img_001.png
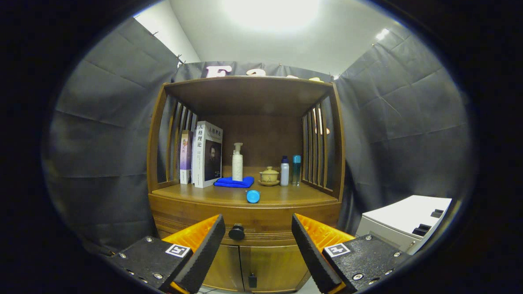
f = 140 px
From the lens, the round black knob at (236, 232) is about 25.5 cm away.
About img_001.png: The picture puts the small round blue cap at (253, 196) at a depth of 32.4 cm.
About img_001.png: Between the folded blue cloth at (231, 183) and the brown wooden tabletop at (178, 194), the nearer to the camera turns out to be the brown wooden tabletop.
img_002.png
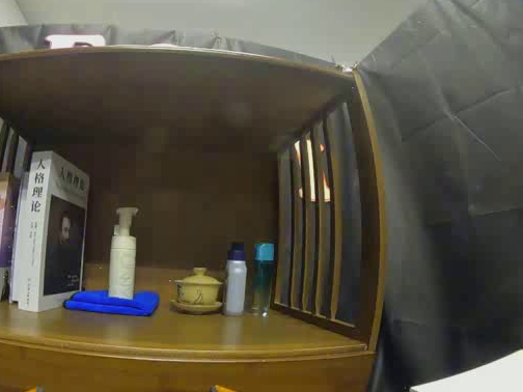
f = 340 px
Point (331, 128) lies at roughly 52.4 cm from the camera.
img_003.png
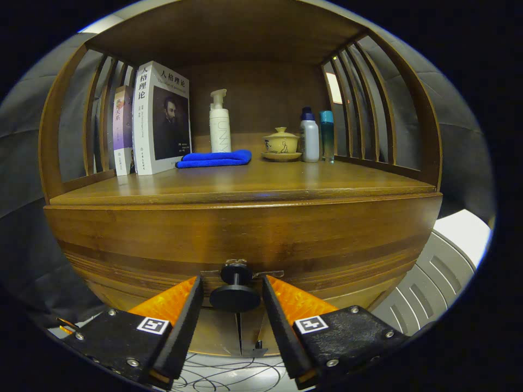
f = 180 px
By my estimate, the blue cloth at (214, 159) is 31.6 cm from the camera.
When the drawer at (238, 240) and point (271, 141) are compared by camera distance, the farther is point (271, 141).
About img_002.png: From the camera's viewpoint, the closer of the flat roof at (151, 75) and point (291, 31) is the flat roof at (151, 75).
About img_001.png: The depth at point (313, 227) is 10.7 cm.
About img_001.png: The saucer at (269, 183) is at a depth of 54.1 cm.
